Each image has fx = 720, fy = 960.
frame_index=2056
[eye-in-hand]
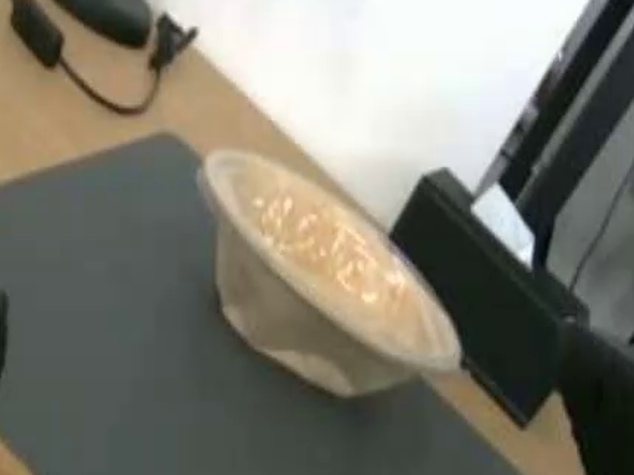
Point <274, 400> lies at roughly 18.9 inches from the camera.
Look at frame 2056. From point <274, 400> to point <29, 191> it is 7.7 inches.
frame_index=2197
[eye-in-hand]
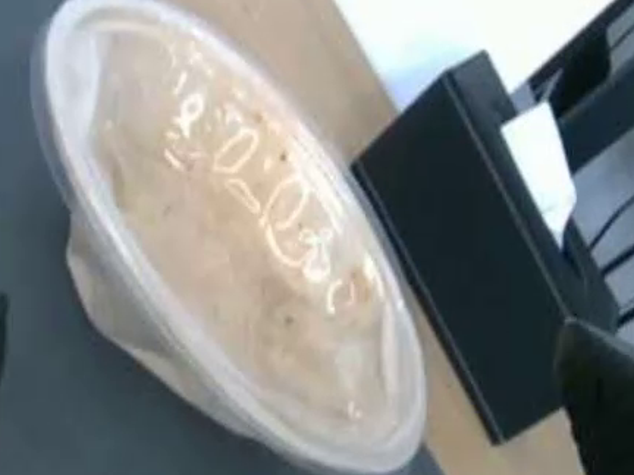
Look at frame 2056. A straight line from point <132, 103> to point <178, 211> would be 5.8 inches long.
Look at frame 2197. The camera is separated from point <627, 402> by 4.3 inches.
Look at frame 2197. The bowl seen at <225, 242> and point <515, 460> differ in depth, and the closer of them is the bowl seen at <225, 242>.
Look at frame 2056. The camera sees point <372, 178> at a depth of 36.7 inches.
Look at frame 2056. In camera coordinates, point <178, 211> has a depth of 22.7 inches.
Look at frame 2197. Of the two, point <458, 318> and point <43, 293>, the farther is point <458, 318>.
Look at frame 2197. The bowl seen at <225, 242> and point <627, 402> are 9.9 inches apart.
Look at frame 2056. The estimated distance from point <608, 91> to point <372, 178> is 12.4 inches.
